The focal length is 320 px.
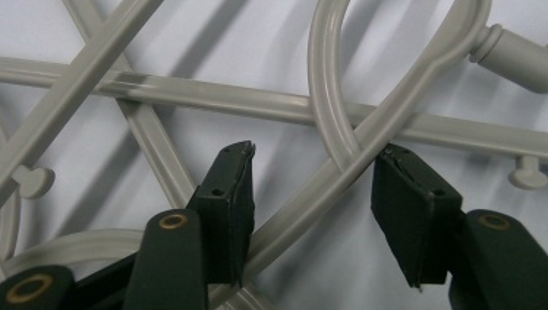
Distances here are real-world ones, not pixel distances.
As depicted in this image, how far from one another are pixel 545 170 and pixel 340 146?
0.077 metres

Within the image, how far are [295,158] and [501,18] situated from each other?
0.098 m

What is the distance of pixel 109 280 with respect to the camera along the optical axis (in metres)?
0.066

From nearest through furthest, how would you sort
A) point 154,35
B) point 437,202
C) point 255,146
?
point 437,202, point 255,146, point 154,35

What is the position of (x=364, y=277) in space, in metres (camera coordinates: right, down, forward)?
(0.031, 0.042, 0.109)

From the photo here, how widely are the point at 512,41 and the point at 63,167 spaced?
0.165 m

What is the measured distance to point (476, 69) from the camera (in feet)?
0.386

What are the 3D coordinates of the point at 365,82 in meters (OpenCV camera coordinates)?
(0.036, -0.028, 0.123)

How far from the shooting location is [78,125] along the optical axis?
0.138 meters

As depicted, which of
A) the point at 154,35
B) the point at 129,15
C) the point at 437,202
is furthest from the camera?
the point at 154,35

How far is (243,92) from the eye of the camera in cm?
9.9

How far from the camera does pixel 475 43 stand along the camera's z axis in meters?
0.087

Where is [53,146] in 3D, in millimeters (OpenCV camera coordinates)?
(-95, -4, 137)

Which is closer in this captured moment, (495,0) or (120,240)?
(120,240)

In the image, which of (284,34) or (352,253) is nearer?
(352,253)

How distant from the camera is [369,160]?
88mm

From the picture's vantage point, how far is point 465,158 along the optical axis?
3.99 inches

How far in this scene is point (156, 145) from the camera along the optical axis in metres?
0.105

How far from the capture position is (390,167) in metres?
0.083

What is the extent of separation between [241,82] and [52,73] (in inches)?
2.81

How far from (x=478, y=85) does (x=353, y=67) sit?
0.152 feet

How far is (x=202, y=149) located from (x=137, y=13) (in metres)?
0.050

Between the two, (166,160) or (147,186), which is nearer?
(166,160)
